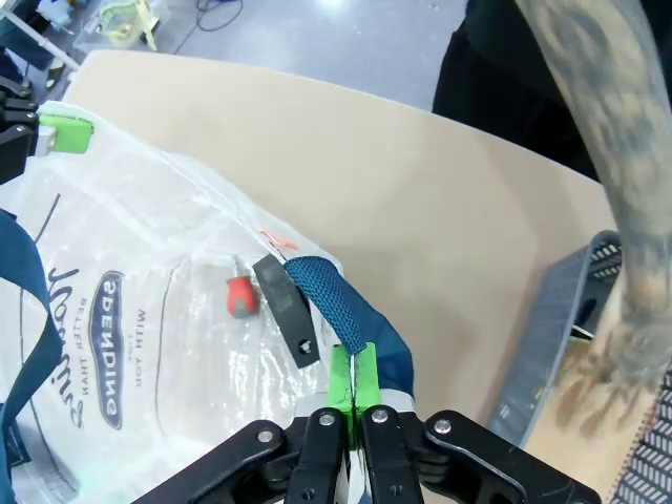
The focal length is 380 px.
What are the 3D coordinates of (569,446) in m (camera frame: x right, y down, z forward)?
(0.221, 0.181, 0.292)

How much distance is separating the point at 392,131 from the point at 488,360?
250 millimetres

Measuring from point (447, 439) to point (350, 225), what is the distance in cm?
30.8

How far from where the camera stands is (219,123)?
453 mm

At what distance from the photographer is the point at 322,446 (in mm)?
88

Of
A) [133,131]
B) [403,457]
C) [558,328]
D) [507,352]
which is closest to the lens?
[403,457]

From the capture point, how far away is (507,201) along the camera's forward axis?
341mm

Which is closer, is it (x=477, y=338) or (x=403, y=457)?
(x=403, y=457)

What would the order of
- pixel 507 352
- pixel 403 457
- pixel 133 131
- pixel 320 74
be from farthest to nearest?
1. pixel 320 74
2. pixel 133 131
3. pixel 507 352
4. pixel 403 457

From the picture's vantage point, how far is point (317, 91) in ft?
1.38

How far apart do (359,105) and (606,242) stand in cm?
29.1

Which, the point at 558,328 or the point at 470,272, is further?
the point at 470,272

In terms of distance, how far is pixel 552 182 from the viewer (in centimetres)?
32.9

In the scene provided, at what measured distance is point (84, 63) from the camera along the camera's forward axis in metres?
0.53

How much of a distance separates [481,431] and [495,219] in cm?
29.1

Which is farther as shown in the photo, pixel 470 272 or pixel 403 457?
pixel 470 272

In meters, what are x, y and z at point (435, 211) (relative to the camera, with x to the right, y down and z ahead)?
(0.091, -0.047, 0.360)

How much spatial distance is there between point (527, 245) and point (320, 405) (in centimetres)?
29.2

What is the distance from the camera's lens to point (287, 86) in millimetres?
435

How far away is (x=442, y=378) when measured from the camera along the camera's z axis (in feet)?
1.11

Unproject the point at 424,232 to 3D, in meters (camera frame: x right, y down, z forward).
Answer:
(0.080, -0.026, 0.360)

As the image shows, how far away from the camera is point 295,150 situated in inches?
16.33

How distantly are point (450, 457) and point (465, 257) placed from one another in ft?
0.92
